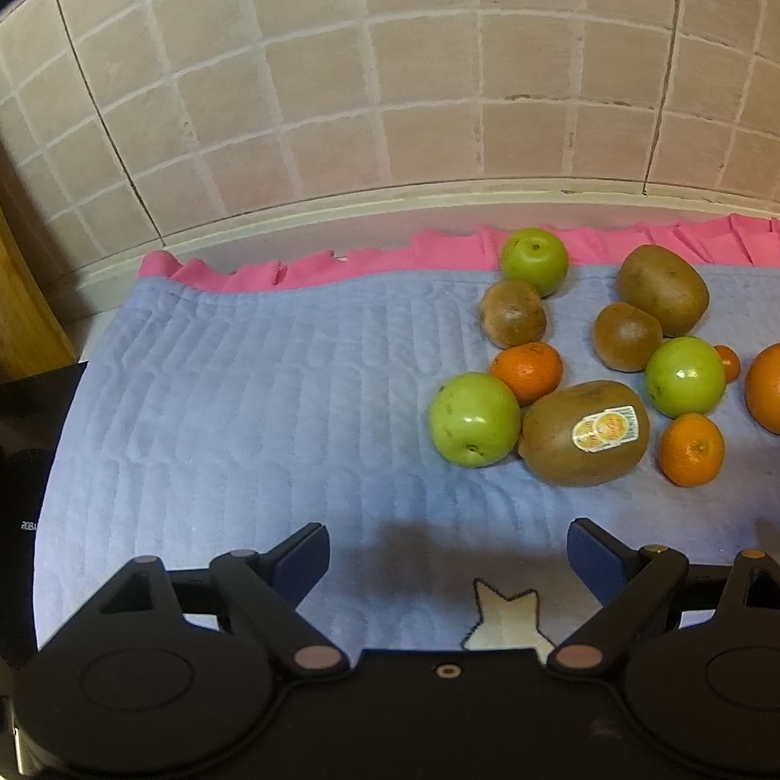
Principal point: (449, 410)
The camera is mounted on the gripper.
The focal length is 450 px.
Give me the signed offset of the green apple from the camera along each of the axes x right, y down, z forward, in millimetres.
=> (13, 0, 199)
quick one: x, y, z of the stickered kiwi from the camera in millimetres? axes x right, y down, z forward.
=> (63, 7, 195)
